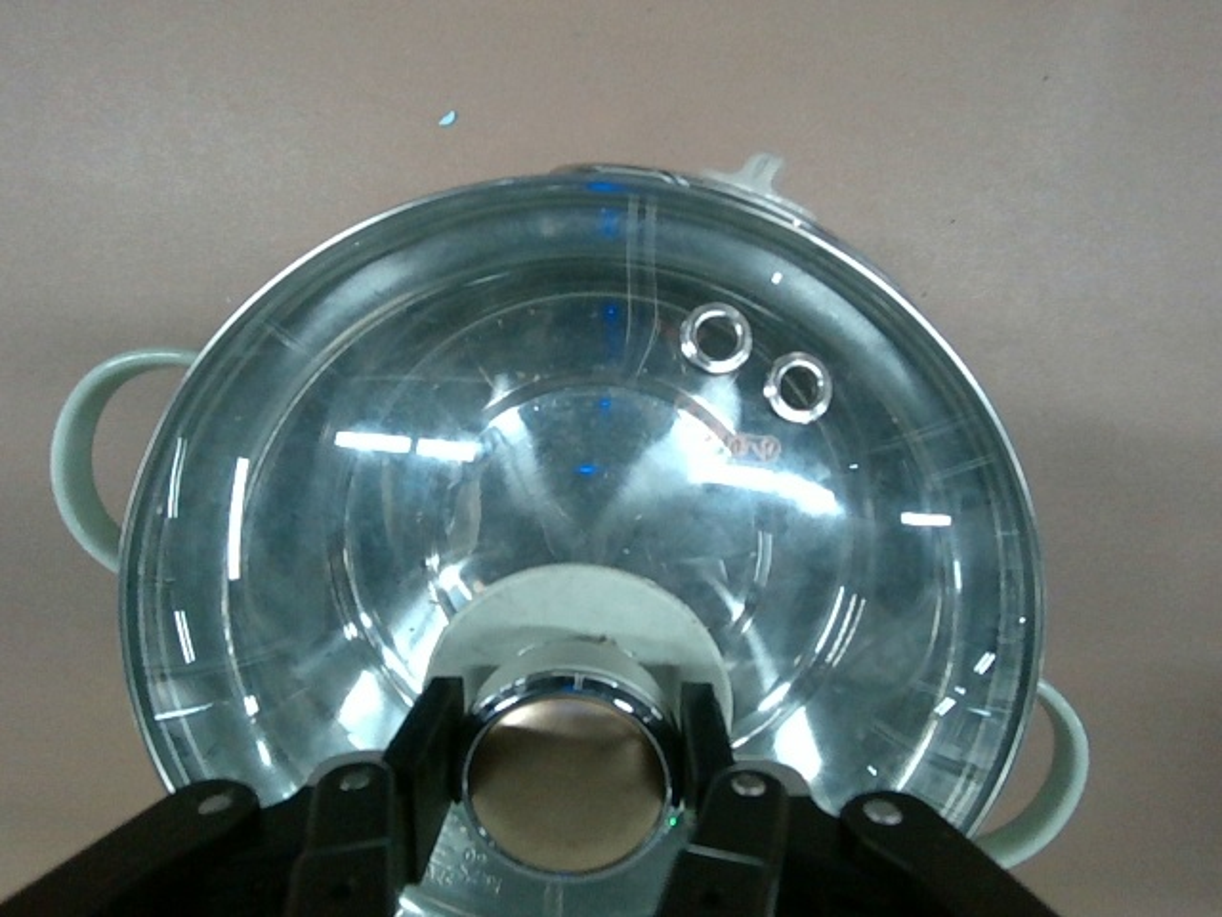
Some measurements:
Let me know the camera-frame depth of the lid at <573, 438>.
roughly 8.4 inches
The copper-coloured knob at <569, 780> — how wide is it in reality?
roughly 1.4 inches
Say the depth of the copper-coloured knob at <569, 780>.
roughly 5.4 inches
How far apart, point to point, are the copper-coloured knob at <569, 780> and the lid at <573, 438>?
roughly 4.0 inches
